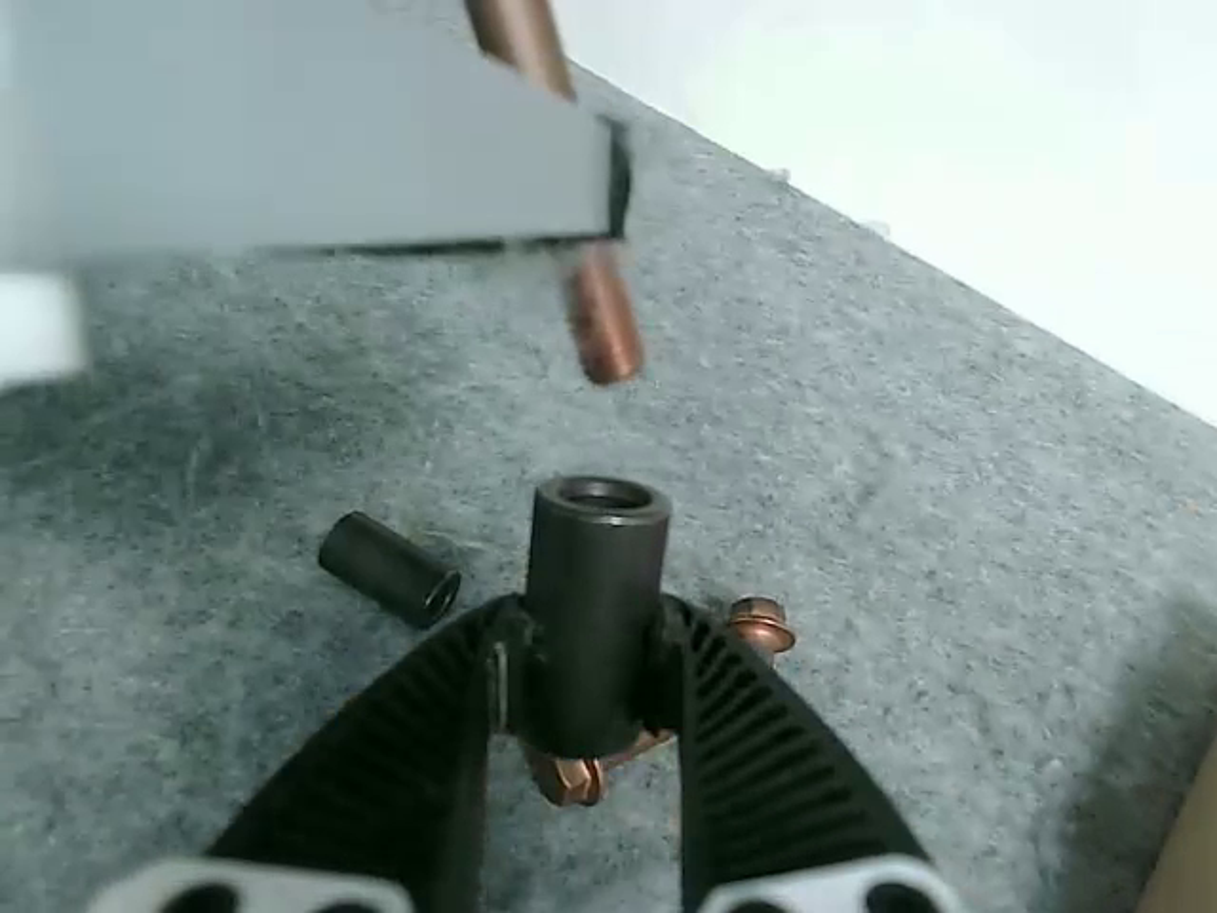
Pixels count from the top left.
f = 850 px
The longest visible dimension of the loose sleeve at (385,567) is 38 mm.
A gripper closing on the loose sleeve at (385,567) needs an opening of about 17 mm.
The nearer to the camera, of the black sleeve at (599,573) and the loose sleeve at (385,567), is the black sleeve.
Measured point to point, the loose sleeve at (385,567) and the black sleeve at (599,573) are 121 mm apart.
